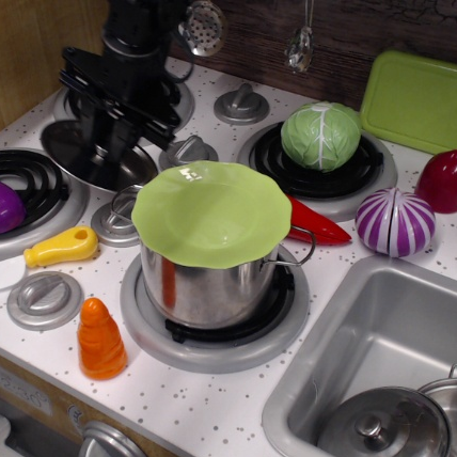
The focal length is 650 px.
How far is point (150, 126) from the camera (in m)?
0.483
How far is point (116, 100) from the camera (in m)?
0.467
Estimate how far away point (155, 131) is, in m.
0.482
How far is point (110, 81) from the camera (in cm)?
46.0
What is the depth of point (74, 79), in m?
0.489
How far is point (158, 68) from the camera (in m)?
0.476
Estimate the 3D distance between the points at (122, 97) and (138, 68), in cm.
3.0
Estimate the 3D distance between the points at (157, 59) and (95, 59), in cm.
5.1
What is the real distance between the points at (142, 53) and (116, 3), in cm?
3.5
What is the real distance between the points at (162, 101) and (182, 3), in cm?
7.6
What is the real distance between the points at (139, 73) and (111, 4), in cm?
5.1
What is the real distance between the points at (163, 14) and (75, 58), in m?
0.100
